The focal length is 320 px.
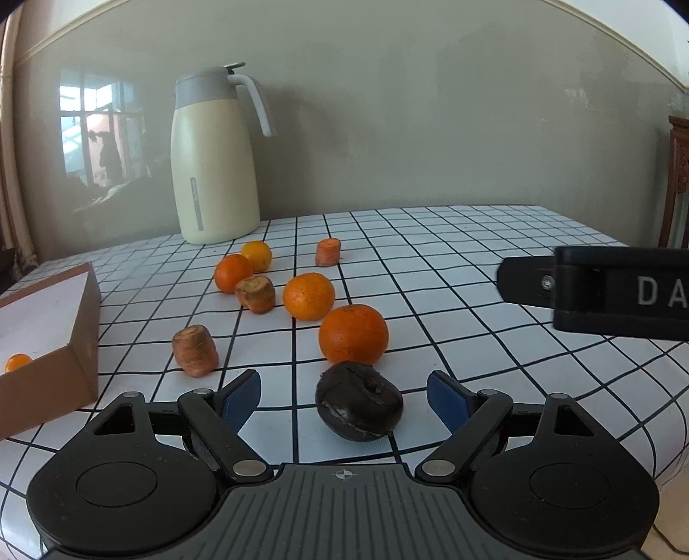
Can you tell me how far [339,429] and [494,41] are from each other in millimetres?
752

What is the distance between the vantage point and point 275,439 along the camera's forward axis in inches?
5.89

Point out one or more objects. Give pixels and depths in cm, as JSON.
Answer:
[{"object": "box", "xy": [70, 350], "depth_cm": 14.6}, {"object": "jug", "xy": [215, 165], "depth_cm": 40.4}, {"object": "grey-green wall", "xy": [430, 107], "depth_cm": 52.3}, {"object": "oranges", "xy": [234, 273], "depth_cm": 28.8}]

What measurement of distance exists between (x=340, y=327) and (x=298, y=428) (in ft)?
0.21

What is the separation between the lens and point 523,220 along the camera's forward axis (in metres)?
0.49

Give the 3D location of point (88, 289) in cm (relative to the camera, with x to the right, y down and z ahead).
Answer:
(-25.4, -0.9, 24.6)

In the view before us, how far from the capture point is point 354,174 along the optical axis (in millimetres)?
567

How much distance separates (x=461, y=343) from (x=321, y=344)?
0.319 feet

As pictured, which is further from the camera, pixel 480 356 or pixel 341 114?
pixel 341 114

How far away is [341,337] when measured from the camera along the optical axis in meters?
0.19

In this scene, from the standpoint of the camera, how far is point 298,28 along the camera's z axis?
1.404ft

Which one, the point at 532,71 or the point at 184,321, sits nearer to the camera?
the point at 184,321

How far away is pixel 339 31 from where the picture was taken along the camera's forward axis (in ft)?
1.44

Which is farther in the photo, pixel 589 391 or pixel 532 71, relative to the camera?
pixel 532 71

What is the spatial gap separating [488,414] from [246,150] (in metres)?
0.48

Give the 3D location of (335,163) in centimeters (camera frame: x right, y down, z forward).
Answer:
(-1.6, -24.6, 55.5)

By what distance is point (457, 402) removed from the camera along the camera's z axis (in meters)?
0.11

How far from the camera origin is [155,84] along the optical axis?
0.43 meters
